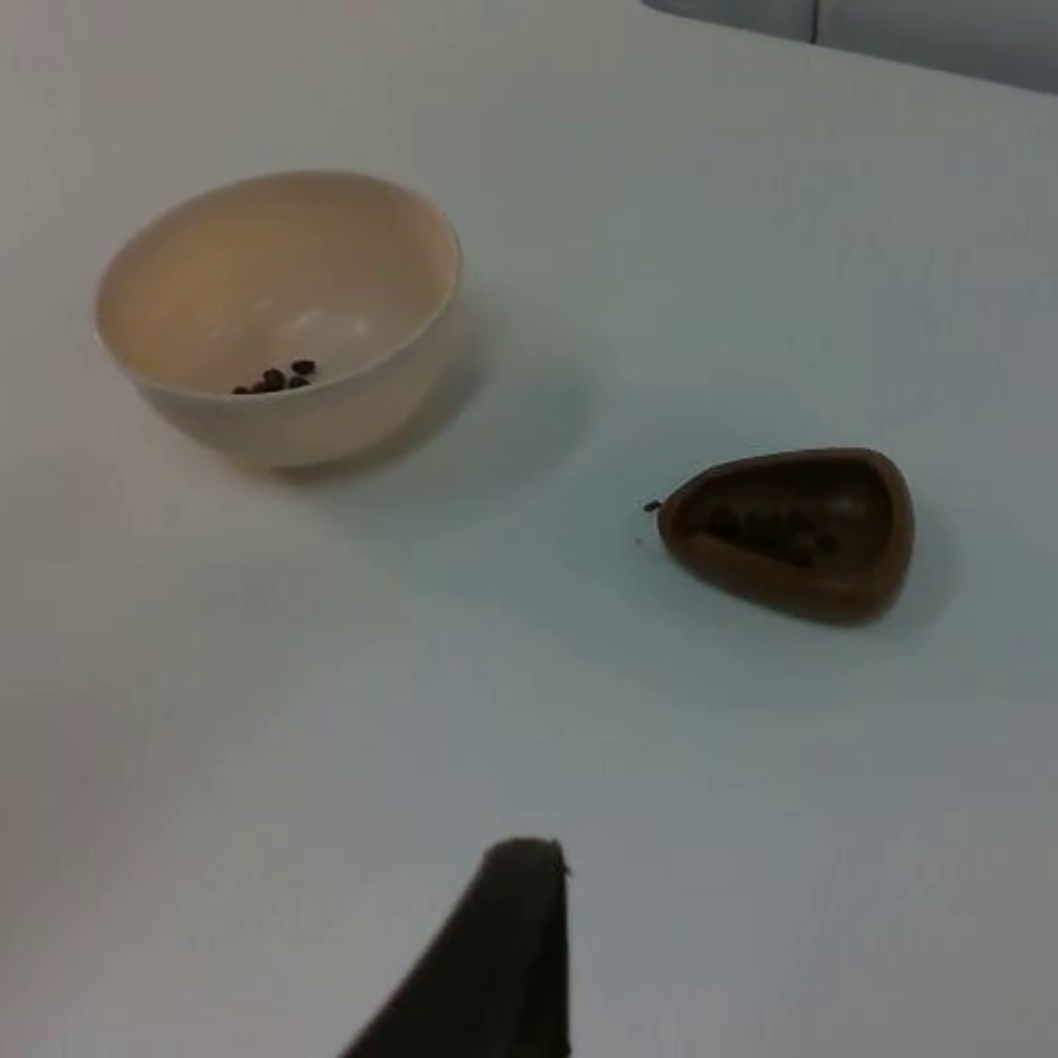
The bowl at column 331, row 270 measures 0.136 m across.
